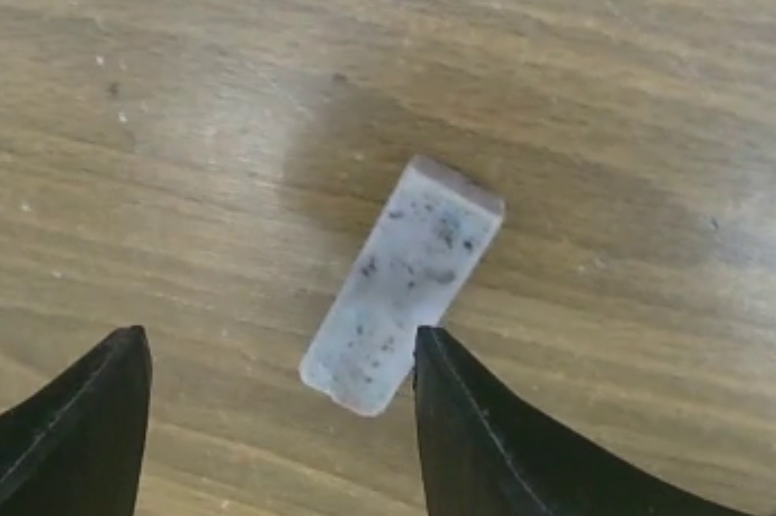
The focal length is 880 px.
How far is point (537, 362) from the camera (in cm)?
18.5
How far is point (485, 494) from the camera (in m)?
0.087
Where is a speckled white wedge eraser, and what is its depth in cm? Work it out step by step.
Pixel: (436, 225)
Endpoints: (355, 263), (443, 313)
Size in pixels = √((443 - 355)² + (313 - 263)²) = 101 px
Actual size ≈ 2.1 cm
Depth = focal length × actual size / size in pixels = 880 × 2.1 / 101 = 18.3 cm
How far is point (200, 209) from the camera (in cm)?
19.2
